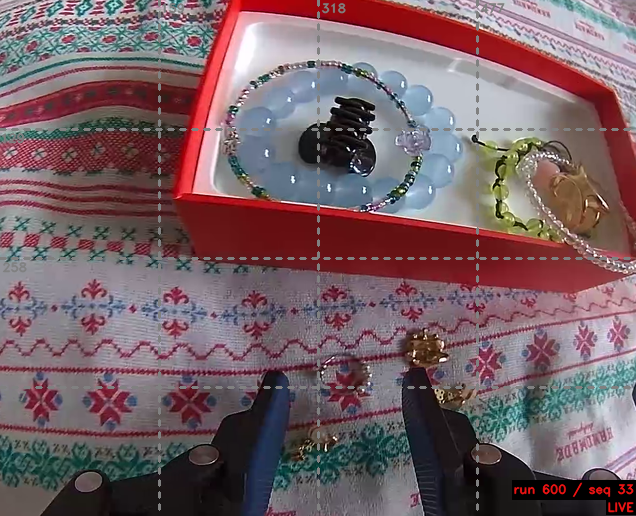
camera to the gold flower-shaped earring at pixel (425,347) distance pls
About 5.9 inches

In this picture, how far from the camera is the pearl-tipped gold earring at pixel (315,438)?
About 5.3 inches

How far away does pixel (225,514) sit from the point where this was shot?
About 2.2 inches

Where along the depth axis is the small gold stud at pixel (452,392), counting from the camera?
About 5.8 inches

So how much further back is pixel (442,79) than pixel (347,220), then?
About 1.6 inches

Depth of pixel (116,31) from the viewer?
About 6.3 inches

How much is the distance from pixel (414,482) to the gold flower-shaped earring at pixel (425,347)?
About 2.2 inches

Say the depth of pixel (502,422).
About 5.6 inches

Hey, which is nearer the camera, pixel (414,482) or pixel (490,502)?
Pixel (490,502)

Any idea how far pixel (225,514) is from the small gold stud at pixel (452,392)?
About 4.6 inches

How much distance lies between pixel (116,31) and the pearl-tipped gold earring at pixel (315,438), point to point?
About 8.7 inches

